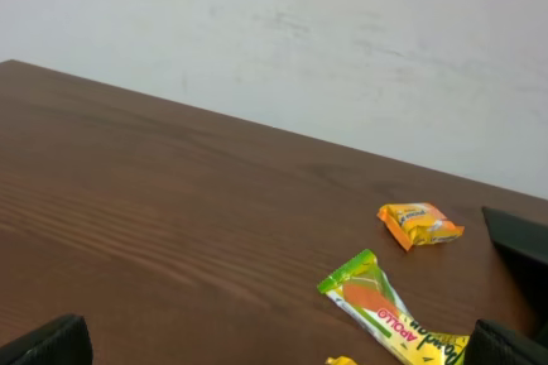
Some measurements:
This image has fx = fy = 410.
Right or left? Which way must the green packet at x=392, y=316 be moved for it to appear horizontally centred in the photo?
Answer: left
For the gripper to distance itself from the orange packet at x=417, y=224, does it need to move left or right?
Answer: left
As the frame is displayed, does the orange packet at x=417, y=224 sit down or up from the green packet at x=392, y=316?
Answer: up
